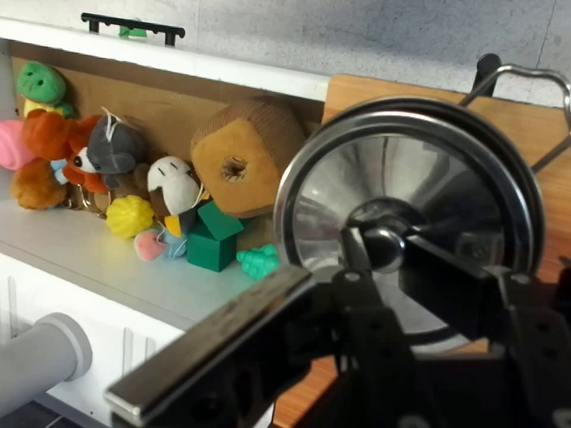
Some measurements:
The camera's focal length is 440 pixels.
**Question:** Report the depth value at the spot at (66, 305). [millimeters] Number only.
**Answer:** 321

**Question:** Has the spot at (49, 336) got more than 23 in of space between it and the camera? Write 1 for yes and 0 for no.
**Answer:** 0

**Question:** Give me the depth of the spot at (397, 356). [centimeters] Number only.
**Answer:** 8.2

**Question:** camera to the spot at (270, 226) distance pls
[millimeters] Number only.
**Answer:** 341

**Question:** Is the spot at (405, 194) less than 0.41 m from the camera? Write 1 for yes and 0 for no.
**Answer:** 1

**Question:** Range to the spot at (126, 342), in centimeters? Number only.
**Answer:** 30.4

